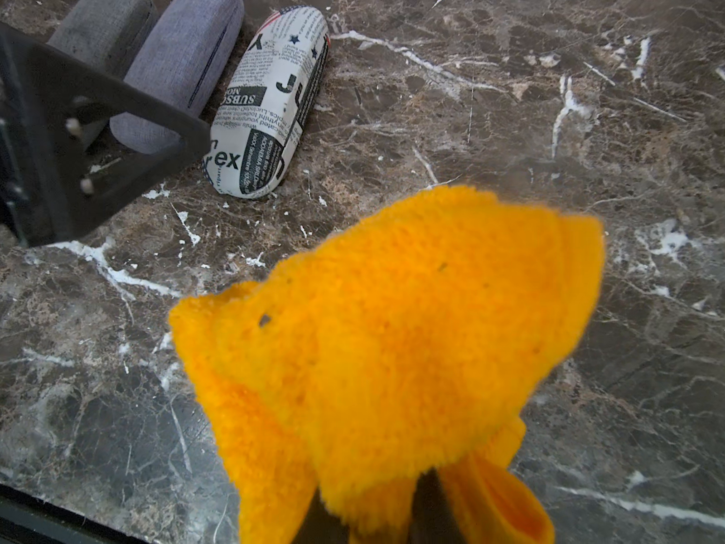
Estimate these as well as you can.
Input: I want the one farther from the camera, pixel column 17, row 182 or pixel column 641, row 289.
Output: pixel column 641, row 289
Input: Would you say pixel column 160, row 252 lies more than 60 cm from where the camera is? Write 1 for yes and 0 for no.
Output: 0
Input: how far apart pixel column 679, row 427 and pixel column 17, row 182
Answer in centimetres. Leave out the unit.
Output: 34
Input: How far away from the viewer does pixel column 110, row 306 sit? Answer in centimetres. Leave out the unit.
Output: 25
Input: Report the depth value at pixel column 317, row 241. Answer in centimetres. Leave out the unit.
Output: 24
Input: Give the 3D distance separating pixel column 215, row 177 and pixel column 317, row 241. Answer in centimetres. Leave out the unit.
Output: 8
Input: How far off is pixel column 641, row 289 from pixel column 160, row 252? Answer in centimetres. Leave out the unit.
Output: 36
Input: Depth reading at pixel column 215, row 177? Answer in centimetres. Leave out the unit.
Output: 23
